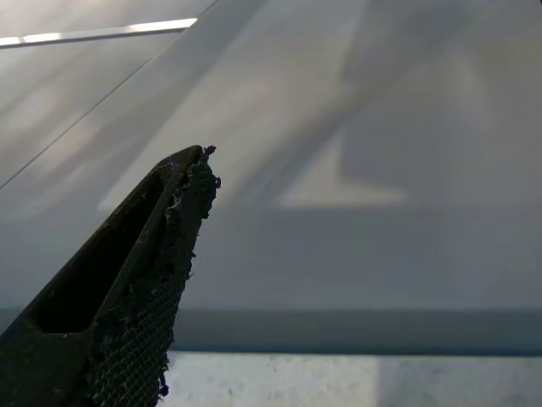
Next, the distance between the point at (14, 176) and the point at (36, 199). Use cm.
4

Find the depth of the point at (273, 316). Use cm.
20

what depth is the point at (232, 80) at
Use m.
0.38

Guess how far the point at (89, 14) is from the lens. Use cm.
61

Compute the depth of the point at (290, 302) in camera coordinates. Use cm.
20

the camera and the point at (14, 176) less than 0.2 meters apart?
No.

